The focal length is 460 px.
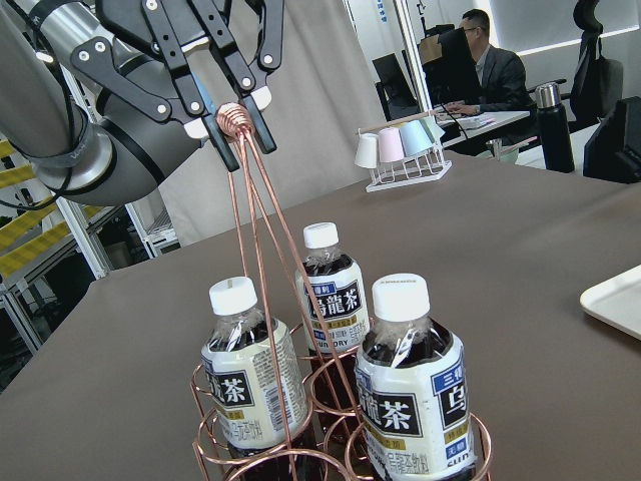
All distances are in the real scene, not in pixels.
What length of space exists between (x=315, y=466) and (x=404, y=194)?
965 mm

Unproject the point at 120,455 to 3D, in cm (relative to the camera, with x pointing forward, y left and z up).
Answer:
(56.4, 24.5, -26.4)

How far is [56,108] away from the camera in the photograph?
0.463 metres

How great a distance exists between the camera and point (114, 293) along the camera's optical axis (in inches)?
49.49

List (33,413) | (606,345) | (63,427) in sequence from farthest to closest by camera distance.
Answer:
(33,413)
(63,427)
(606,345)

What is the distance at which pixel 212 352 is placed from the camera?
30.1 cm

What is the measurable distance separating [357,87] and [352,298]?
5.846 feet

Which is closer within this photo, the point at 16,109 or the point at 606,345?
the point at 16,109

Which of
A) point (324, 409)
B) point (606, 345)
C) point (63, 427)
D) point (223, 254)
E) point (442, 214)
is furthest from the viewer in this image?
point (223, 254)

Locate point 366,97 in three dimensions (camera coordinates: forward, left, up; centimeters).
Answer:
(205.0, -19.6, 62.5)

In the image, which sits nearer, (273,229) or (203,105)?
(203,105)

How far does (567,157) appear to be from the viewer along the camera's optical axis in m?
1.251

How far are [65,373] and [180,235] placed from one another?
1228 millimetres

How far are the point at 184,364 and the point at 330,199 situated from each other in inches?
31.81

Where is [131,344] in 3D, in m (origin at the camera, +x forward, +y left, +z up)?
(0.883, 0.362, -0.201)

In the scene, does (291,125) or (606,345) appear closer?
(606,345)

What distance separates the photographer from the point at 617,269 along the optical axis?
0.581 meters

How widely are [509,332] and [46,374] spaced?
83.5 cm

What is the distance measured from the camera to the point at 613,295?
1.751 ft

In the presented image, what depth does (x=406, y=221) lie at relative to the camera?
3.319 feet

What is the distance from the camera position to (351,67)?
6.595 feet

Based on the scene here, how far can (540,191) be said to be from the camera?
913 millimetres

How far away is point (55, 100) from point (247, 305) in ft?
1.056
